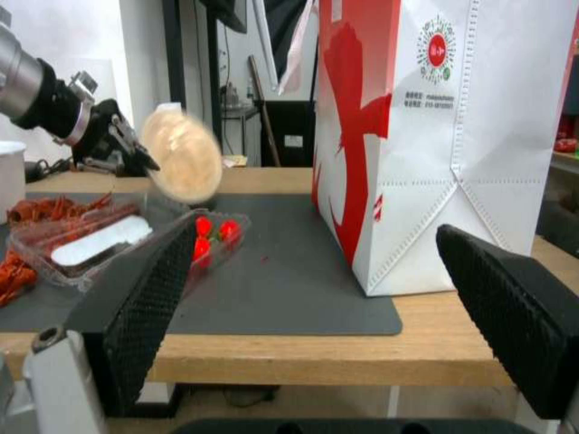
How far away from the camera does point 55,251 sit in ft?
1.124

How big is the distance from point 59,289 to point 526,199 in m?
0.532

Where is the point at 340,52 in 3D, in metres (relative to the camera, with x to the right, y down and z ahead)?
(0.058, -0.147, 0.347)

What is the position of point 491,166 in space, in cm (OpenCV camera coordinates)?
(21.1, -4.0, 30.6)

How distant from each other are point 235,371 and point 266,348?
0.100 feet

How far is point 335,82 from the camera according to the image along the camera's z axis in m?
0.368

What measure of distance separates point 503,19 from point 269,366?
0.326 metres

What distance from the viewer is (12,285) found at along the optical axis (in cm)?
31.5

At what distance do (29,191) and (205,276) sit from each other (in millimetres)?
597

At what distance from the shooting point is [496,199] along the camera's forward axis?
1.029 feet

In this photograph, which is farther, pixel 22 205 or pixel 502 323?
pixel 22 205

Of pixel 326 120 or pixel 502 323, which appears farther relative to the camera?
pixel 326 120

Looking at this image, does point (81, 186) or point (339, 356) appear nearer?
point (339, 356)

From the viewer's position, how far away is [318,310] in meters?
0.306

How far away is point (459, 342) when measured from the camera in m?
0.264

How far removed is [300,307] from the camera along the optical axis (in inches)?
12.29

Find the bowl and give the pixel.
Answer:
[181, 152]

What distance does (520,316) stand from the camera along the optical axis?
7.6 centimetres
